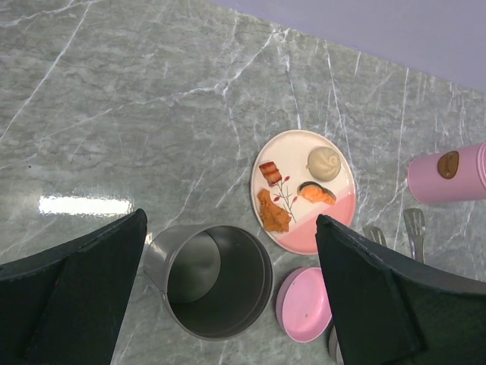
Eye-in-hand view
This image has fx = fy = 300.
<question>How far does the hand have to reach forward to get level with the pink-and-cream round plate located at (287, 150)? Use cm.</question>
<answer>28.2 cm more.</answer>
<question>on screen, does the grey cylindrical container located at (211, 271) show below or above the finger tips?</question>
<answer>In the image, the grey cylindrical container located at (211, 271) is below the finger tips.</answer>
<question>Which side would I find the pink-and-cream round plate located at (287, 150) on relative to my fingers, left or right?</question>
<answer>Right!</answer>
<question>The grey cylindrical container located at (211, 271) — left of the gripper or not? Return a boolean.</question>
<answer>true</answer>
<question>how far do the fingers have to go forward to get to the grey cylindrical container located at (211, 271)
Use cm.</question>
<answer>It's 9.0 cm.</answer>
